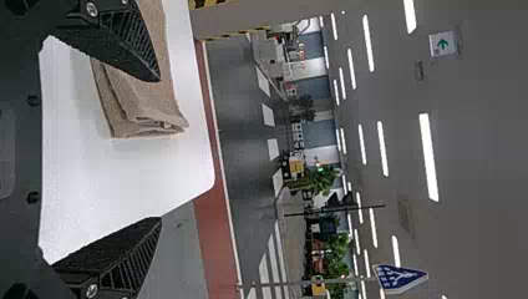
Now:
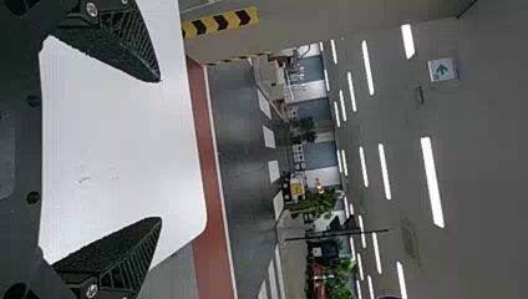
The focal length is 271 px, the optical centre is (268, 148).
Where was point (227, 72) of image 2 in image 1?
[226, 48]
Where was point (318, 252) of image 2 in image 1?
[316, 228]
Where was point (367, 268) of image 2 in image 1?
[364, 243]
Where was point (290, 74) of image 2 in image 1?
[290, 51]
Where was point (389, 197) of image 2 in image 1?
[386, 174]
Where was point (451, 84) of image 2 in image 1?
[451, 58]
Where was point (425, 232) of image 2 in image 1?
[420, 206]
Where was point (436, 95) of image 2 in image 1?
[436, 70]
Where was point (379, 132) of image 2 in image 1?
[377, 110]
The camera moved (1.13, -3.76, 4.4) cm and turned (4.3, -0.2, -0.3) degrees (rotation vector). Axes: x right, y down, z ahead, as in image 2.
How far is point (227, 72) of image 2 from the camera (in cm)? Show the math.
Same point in image 1: (226, 48)
Lens distortion: small
With the camera's turn undone = (226, 48) rotated by (-4.3, 0.2, 0.3) degrees = (228, 70)
Shift in y = 70 − 72 = -2 px, too small to triangulate
Estimated depth ≈ 430.1 cm
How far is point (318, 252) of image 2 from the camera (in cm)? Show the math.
Same point in image 1: (316, 228)
Lens distortion: small
With the camera's turn undone = (316, 228) rotated by (-4.3, 0.2, 0.3) degrees = (318, 251)
Shift in y = 251 − 252 = -1 px, too small to triangulate
Estimated depth ≈ 1015.4 cm
